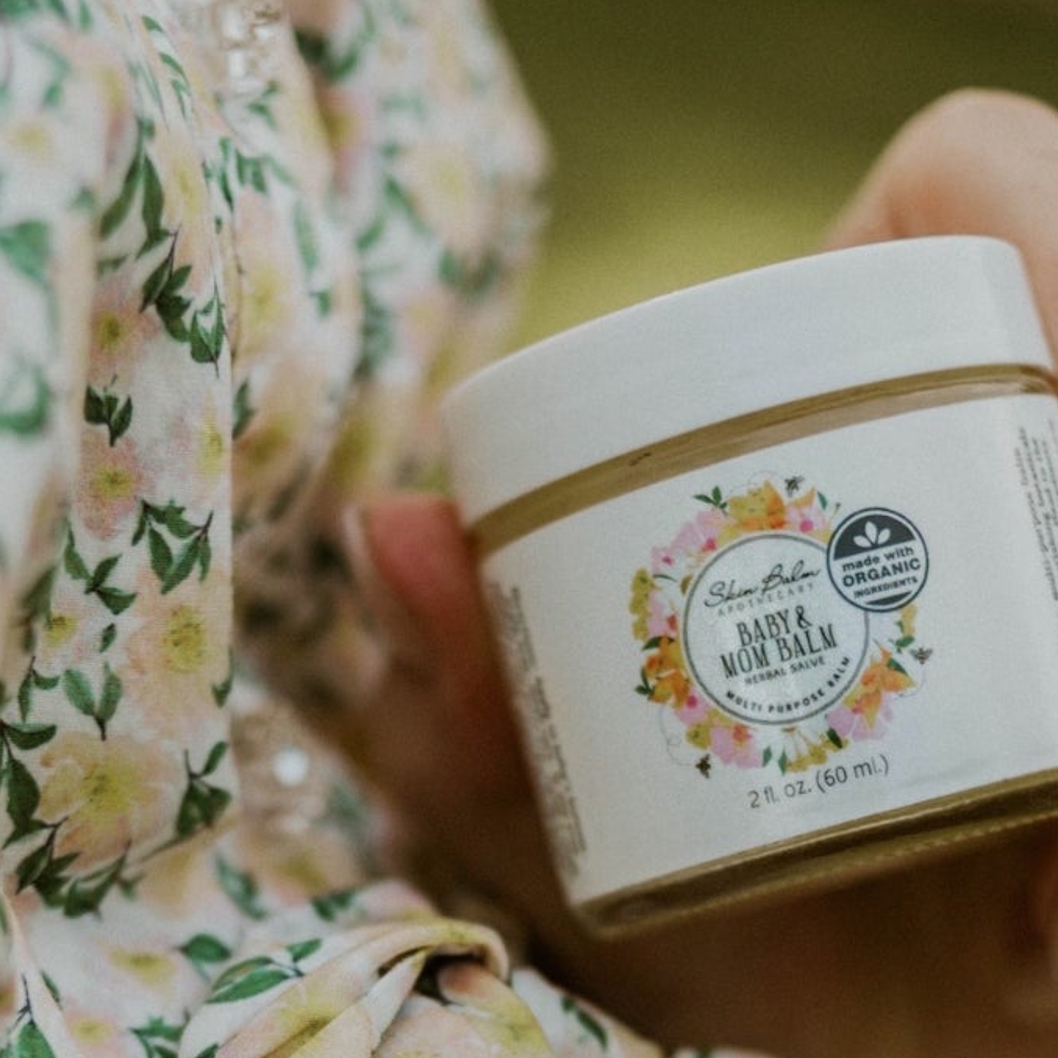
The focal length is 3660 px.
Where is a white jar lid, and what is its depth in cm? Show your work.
Location: (735, 357)
Edge pixels: (447, 435), (1027, 278)
Span in pixels = √((1027 - 447)² + (435 - 278)²) = 601 px
Physical span ≈ 5.5 cm
Depth = focal length · physical span / span in pixels = 3660 · 5.5 / 601 = 33.5 cm
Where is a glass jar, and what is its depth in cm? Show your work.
Location: (794, 575)
Edge pixels: (535, 772), (1052, 385)
Span in pixels = √((1052 - 535)² + (772 - 385)²) = 646 px
Physical span ≈ 5.9 cm
Depth = focal length · physical span / span in pixels = 3660 · 5.9 / 646 = 33.4 cm
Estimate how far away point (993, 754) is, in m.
0.335
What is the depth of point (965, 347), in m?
0.338
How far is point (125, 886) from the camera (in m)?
0.335
